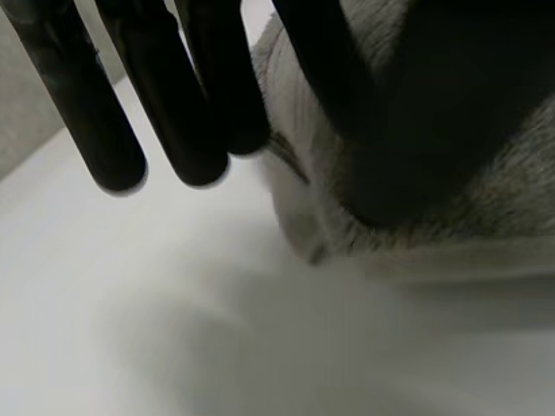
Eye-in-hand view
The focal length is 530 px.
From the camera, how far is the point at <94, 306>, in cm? It's about 29.2 centimeters away.
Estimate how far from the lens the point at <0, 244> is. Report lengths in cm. The depth is 42.9 centimeters.
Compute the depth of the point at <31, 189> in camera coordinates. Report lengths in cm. Approximately 49.9 centimeters.
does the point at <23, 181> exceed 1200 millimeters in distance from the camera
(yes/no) No.
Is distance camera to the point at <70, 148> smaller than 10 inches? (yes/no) No.
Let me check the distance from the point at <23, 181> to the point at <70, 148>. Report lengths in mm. Around 57 millimeters.
